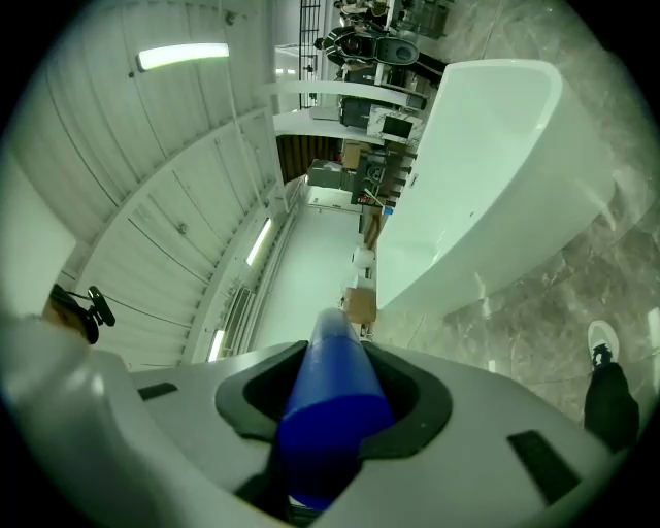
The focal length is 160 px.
Prompt: Is the spot at pixel (455, 215) or the spot at pixel (296, 304) the nearer one? Answer in a sentence.
Response: Between the spot at pixel (455, 215) and the spot at pixel (296, 304), the one more in the foreground is the spot at pixel (455, 215).

Prompt: Is the spot at pixel (308, 262) or the spot at pixel (199, 354) the nearer one? Answer in a sentence.
Response: Between the spot at pixel (308, 262) and the spot at pixel (199, 354), the one more in the foreground is the spot at pixel (199, 354).

Prompt: Is the spot at pixel (267, 273) or the spot at pixel (259, 163) the nearer one? Answer in a sentence.
Response: Between the spot at pixel (267, 273) and the spot at pixel (259, 163), the one more in the foreground is the spot at pixel (259, 163).

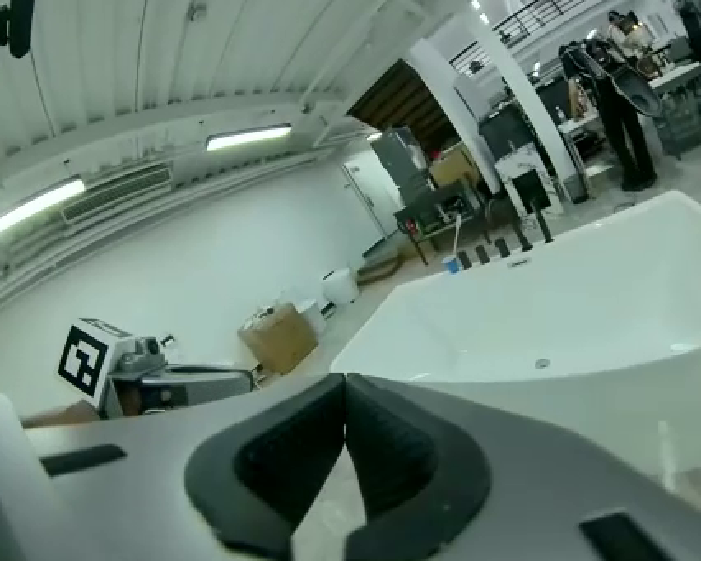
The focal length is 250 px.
Prompt: Is the spot at pixel (254, 68) or the spot at pixel (143, 282) the nearer one? Answer in a sentence.
Response: Between the spot at pixel (254, 68) and the spot at pixel (143, 282), the one more in the foreground is the spot at pixel (254, 68).

Prompt: Is the spot at pixel (382, 48) or the spot at pixel (334, 181) the nearer one? Answer in a sentence.
Response: Between the spot at pixel (382, 48) and the spot at pixel (334, 181), the one more in the foreground is the spot at pixel (382, 48).

Prompt: Is the spot at pixel (239, 385) or the spot at pixel (387, 270) the nearer one? Answer in a sentence.
Response: Between the spot at pixel (239, 385) and the spot at pixel (387, 270), the one more in the foreground is the spot at pixel (239, 385).

